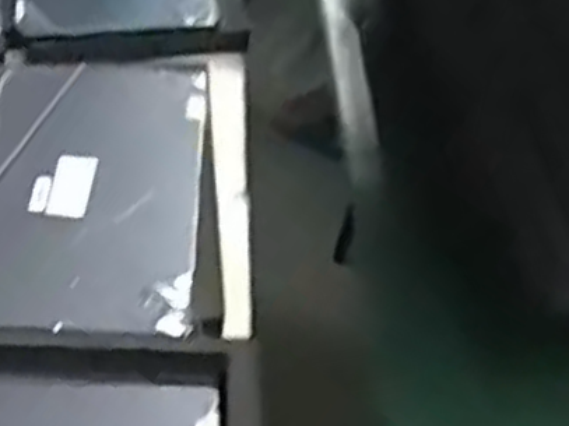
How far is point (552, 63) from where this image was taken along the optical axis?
1.573ft

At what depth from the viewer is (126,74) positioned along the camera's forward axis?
0.78 metres

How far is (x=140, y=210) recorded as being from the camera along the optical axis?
2.261 ft

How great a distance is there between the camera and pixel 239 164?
0.77 metres

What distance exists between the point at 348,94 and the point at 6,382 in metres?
0.28

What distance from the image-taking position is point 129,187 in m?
0.70

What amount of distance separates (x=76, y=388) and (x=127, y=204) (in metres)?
0.14

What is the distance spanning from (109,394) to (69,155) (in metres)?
0.20

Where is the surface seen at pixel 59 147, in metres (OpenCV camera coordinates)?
(-0.162, -0.048, 0.719)

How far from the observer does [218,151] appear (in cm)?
75.5

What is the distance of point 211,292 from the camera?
0.65 m

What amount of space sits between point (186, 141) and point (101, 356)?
0.19 metres

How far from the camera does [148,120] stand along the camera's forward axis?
74.4 centimetres

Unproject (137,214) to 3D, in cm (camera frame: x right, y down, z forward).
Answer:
(-10.0, 0.1, 68.6)

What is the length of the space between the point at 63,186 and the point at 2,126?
0.08 meters

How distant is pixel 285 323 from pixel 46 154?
0.697 ft

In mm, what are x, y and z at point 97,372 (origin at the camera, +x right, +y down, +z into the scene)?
(-115, 97, 609)

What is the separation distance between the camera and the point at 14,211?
678mm
